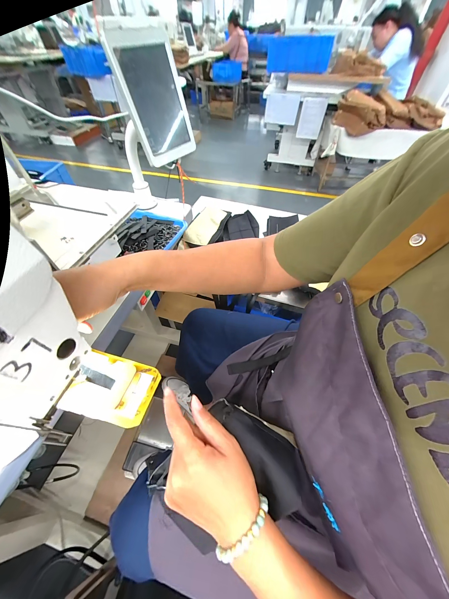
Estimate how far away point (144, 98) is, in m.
0.46
